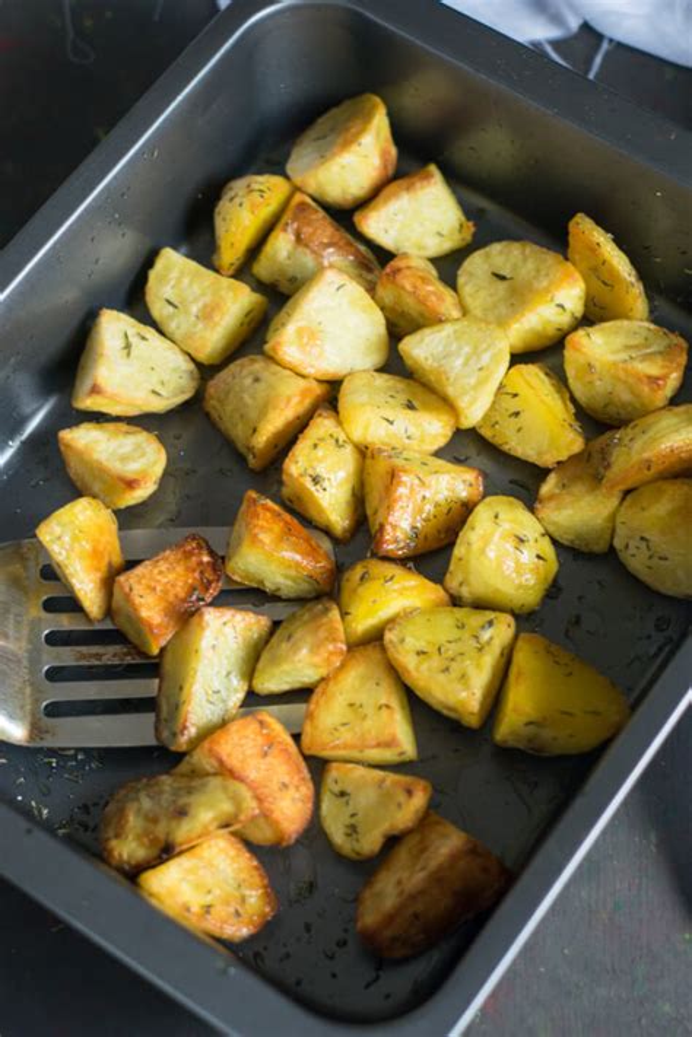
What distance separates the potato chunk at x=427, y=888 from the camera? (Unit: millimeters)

598

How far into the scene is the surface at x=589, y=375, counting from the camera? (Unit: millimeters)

690

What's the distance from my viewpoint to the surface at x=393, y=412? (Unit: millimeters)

684

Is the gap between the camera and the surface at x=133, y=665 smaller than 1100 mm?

Yes.

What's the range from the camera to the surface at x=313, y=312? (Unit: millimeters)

700

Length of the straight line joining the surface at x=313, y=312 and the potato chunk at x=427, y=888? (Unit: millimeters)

212

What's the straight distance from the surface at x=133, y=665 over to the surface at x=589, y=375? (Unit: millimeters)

184

